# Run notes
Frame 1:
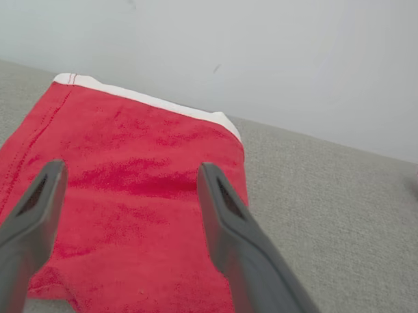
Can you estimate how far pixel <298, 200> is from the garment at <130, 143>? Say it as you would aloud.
fourteen centimetres

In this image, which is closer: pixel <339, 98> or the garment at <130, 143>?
the garment at <130, 143>

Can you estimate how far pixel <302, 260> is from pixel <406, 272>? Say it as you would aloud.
seven centimetres

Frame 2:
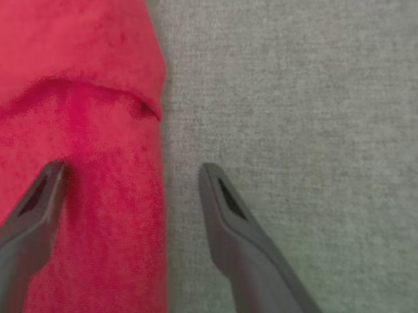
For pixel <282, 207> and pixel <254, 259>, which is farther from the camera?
pixel <282, 207>

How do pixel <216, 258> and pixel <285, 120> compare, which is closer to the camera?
pixel <216, 258>

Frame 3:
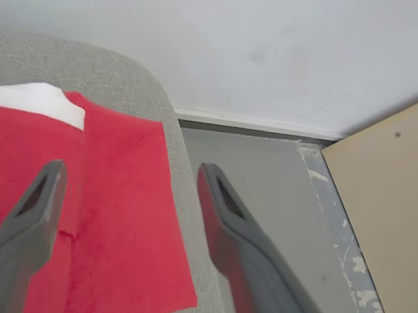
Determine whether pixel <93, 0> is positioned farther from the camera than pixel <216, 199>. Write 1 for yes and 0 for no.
1

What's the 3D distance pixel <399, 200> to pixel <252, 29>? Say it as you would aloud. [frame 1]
thirty-two centimetres

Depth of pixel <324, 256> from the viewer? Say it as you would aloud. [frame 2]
eleven centimetres

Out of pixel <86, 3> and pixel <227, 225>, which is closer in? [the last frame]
pixel <227, 225>

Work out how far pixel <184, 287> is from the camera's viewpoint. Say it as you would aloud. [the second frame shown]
eleven centimetres

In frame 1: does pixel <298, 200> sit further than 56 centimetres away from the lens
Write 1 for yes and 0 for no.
0

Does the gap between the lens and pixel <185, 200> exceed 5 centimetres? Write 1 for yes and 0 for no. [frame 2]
1

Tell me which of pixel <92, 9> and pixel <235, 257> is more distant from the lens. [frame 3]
pixel <92, 9>

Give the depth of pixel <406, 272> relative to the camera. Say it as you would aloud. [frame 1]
twenty-four centimetres

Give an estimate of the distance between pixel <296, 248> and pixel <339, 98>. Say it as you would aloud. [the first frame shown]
thirty-seven centimetres

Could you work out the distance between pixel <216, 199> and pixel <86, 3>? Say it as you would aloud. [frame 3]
thirty-nine centimetres

